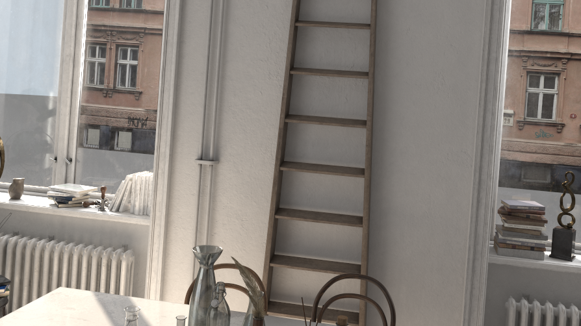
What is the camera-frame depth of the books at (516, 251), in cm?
326.1
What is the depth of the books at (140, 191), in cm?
369.2
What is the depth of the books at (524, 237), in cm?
327.2
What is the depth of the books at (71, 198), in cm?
373.3
